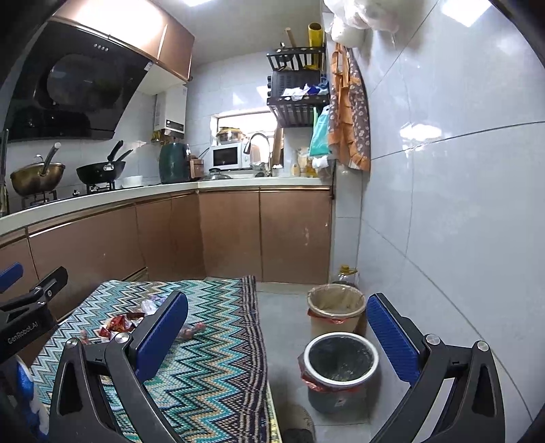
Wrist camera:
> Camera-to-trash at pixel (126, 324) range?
34 cm
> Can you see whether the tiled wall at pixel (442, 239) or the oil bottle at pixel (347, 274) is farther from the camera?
The oil bottle
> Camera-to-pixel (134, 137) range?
127 cm
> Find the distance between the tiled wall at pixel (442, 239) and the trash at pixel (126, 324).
69 cm
